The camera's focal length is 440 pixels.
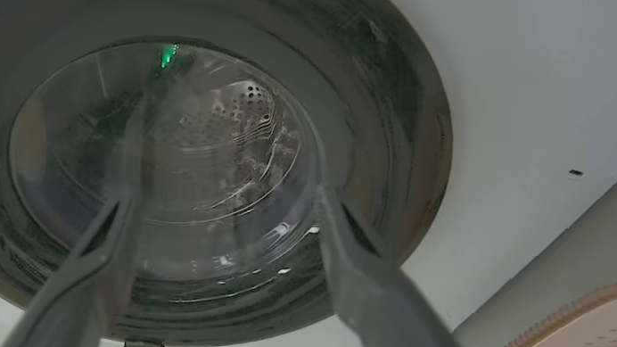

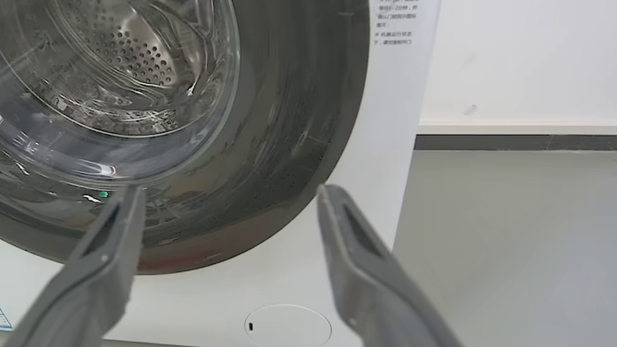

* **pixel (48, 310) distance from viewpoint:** 7.3 cm
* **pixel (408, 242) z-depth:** 87.2 cm
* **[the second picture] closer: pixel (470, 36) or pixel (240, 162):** pixel (240, 162)
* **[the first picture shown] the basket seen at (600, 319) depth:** 41.8 cm
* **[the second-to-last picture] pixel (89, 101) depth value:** 38.0 cm
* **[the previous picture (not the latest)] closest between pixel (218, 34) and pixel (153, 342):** pixel (218, 34)
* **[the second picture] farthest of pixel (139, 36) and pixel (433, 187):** pixel (433, 187)
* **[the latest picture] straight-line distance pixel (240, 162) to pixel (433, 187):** 69.8 cm
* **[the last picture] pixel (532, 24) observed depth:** 98.4 cm
